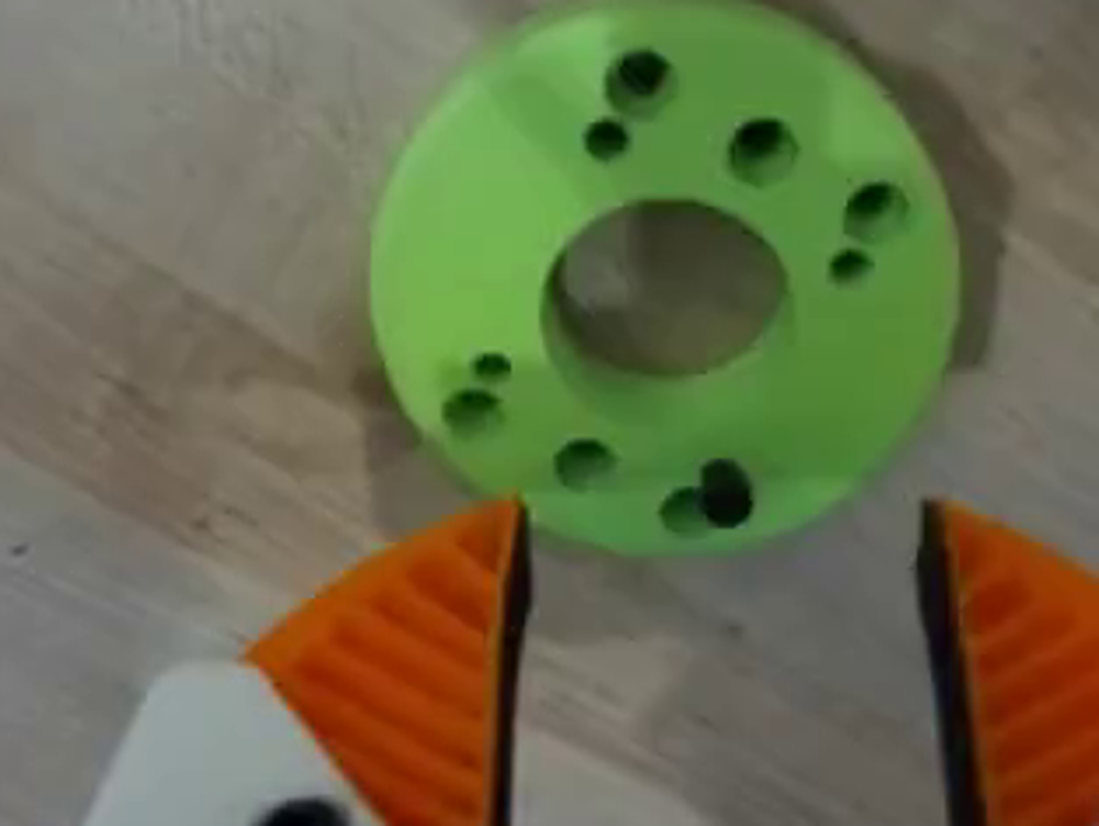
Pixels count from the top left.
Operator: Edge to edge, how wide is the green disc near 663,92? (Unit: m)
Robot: 0.087
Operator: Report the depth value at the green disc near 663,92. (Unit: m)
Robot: 0.179
